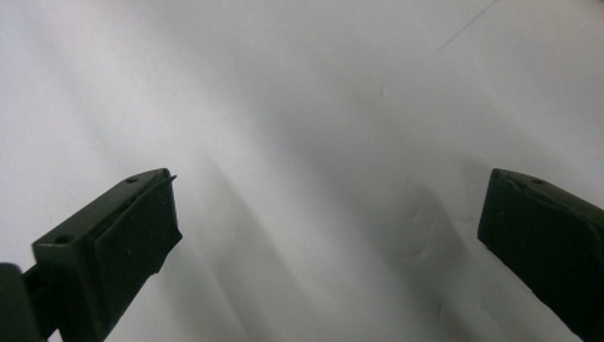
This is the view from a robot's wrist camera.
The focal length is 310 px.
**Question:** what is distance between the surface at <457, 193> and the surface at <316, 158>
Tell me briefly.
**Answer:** ~5.1 centimeters

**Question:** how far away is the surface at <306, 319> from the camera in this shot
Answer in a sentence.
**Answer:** The surface at <306, 319> sits about 10.1 centimeters away.

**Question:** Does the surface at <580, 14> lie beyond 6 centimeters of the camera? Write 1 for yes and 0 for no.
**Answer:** 1

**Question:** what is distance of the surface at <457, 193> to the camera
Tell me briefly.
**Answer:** Maybe 10.9 centimeters.

